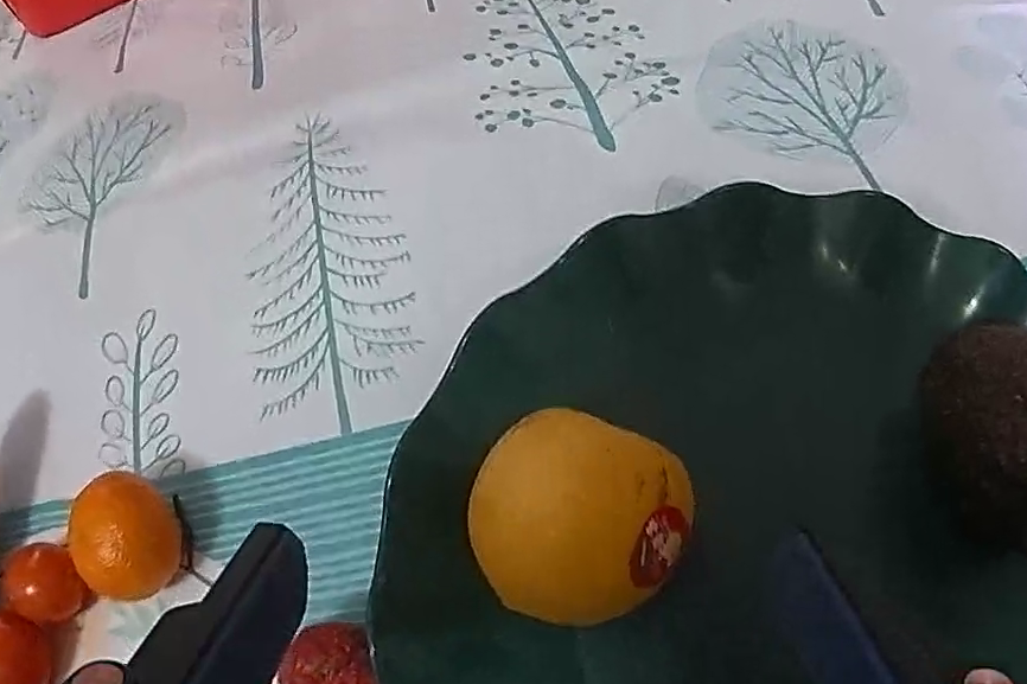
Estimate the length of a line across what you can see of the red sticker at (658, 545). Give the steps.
Real size ≈ 2.0 cm
Edges: (639, 585), (677, 509)
Size in pixels = √((677 - 639)² + (585 - 509)²) = 85 px
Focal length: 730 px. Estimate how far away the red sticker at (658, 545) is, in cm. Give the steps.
Depth = focal length × real size / size in pixels = 730 × 2.0 / 85 = 17.2 cm
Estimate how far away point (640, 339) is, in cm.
22.0
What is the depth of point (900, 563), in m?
0.185
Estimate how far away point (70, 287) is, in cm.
26.9
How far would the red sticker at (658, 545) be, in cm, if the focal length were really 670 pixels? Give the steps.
Depth = focal length × real size / size in pixels = 670 × 2.0 / 85 = 15.8 cm
